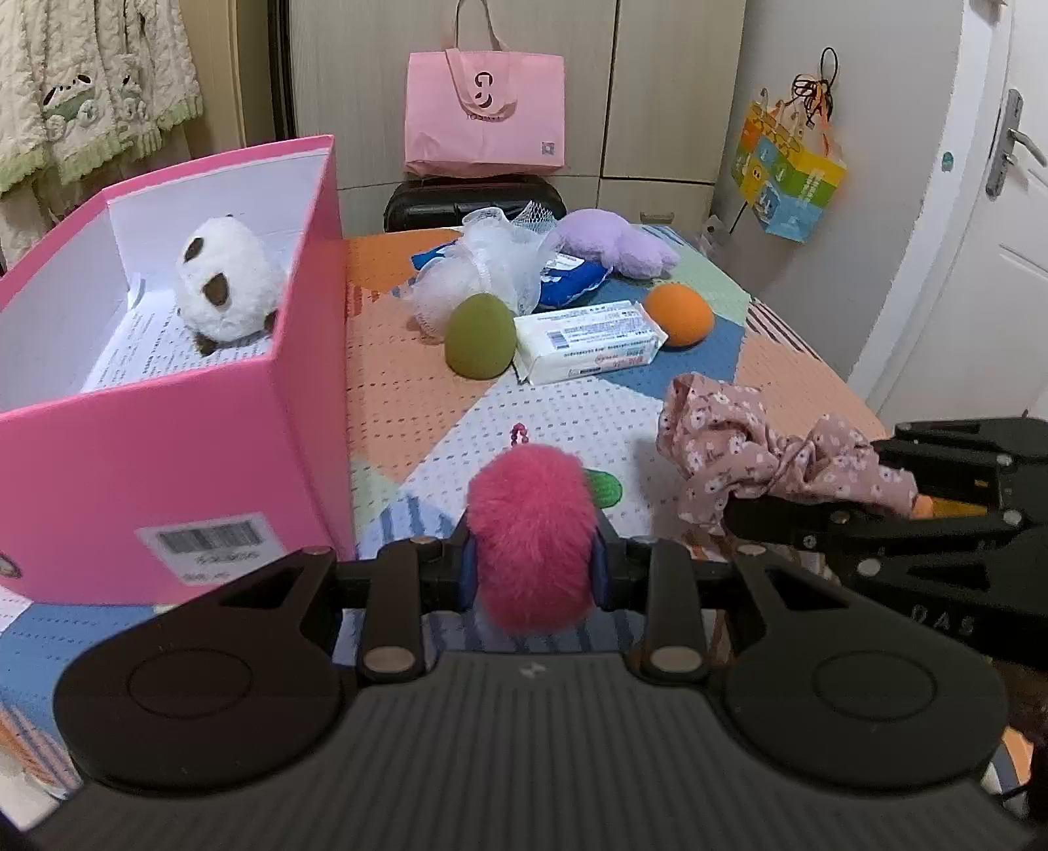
Horizontal move in the image needed to bring the white tissue pack to the open pink cardboard box at (196, 458): left.
Relative to the green egg-shaped sponge at (478, 335), the orange egg-shaped sponge at (680, 313) is on the right in the image.
The answer for where the open pink cardboard box at (196, 458) is vertically in the image relative to the orange egg-shaped sponge at (680, 313) is down.
To place the lilac plush pillow at (616, 248) at the open pink cardboard box at (196, 458), the robot would have to move it horizontally to the left in the image.
the open pink cardboard box at (196, 458) is the destination; in depth from the camera, the orange egg-shaped sponge at (680, 313) goes closer
Pushing the open pink cardboard box at (196, 458) to the lilac plush pillow at (616, 248) moves it, in depth from the camera, farther
the depth move for the white tissue pack to reach the open pink cardboard box at (196, 458), relative to the camera, is closer
the open pink cardboard box at (196, 458) is the destination; in depth from the camera, the green egg-shaped sponge at (478, 335) goes closer
